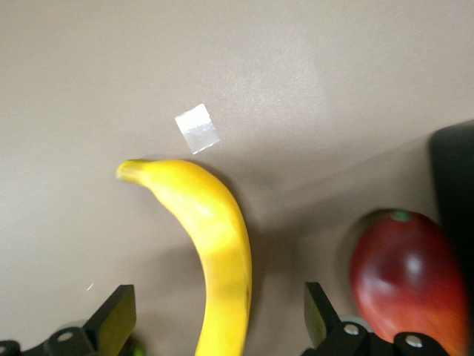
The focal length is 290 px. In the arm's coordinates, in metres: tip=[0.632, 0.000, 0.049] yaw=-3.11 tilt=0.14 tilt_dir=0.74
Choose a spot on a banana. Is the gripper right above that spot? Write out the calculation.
Banana: pixel (215, 244)
Where the gripper would land: (227, 270)
Gap right in the picture ≈ -0.007 m
Gap up in the picture ≈ 0.017 m
Picture right, in the arm's axes = (cos(yaw), sin(yaw)) = (cos(-3.11), sin(-3.11)) = (-1.000, -0.032)
Picture up, in the arm's axes = (-sin(yaw), cos(yaw)) = (0.032, -1.000)
Move = gap right × picture right + gap up × picture up = -0.007 × (-1.000, -0.032) + 0.017 × (0.032, -1.000) = (0.008, -0.017) m
Goal = tip + move = (0.632, 0.000) + (0.008, -0.017) = (0.640, -0.017) m
Length of the move = √(0.008² + (-0.017)²) = 0.019 m
Lined up (within 0.02 m)? 0.019 < 0.02, so yes
